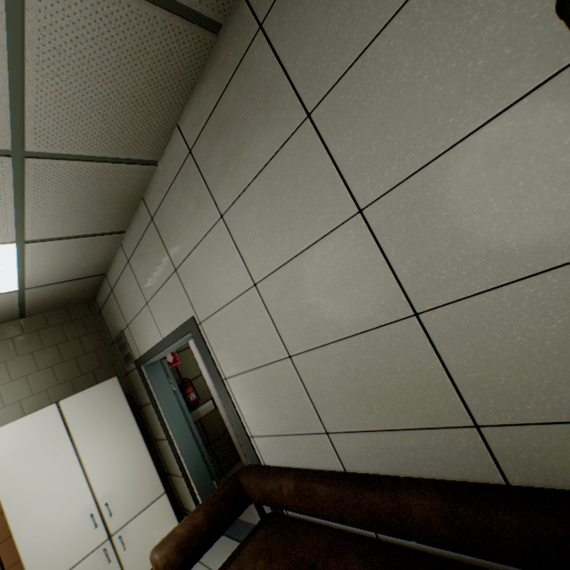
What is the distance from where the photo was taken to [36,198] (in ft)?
6.24

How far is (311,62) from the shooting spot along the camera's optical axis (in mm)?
1193

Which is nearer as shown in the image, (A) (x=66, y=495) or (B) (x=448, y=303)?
(B) (x=448, y=303)

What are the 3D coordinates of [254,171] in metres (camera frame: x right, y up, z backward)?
(-0.17, 0.62, -1.54)

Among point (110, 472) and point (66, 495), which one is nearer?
point (66, 495)

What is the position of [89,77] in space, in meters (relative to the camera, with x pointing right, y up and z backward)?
(-0.94, 1.00, -1.37)

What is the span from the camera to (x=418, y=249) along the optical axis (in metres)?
1.10

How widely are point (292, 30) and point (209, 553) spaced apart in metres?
4.33

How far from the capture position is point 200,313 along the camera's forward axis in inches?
89.8

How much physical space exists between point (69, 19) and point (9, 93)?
45 cm

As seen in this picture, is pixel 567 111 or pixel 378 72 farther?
pixel 378 72

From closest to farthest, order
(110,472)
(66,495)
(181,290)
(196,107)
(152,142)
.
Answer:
(196,107)
(152,142)
(181,290)
(66,495)
(110,472)

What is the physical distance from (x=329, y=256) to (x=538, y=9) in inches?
38.0

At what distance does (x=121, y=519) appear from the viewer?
301 cm

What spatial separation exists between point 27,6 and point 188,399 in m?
4.31

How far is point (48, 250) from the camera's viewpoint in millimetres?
2510

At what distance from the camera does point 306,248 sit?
4.74ft

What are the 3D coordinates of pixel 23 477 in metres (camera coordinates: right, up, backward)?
(-2.47, -1.82, -2.70)

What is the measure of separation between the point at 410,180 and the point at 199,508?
7.63 feet

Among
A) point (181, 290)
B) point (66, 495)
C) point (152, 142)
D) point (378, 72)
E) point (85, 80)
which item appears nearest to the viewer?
point (378, 72)

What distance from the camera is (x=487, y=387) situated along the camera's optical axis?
1.06m

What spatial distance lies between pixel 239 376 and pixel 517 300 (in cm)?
175

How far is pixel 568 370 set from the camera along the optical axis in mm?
897
